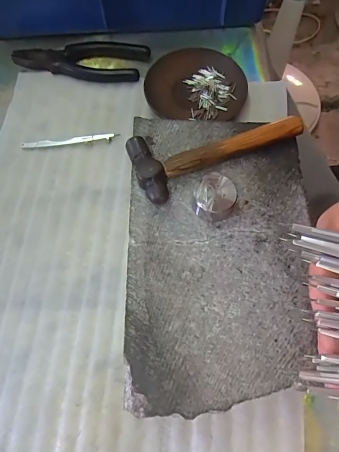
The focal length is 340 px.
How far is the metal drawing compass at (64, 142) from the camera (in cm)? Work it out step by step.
Edge pixels: (20, 146), (117, 136)
Actual size across the view ≈ 10.8 cm
Size in pixels = sqrt((117 - 20)^2 + (146 - 136)^2) = 98 px
Distance = focal length * actual size / size in pixels = 340 * 10.8 / 98 = 37.5 cm
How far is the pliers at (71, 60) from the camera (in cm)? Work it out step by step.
Edge pixels: (12, 60), (149, 60)
Actual size across the view ≈ 16.7 cm
Size in pixels = 149 - 12 = 137 px
Distance = focal length * actual size / size in pixels = 340 * 16.7 / 137 = 41.4 cm
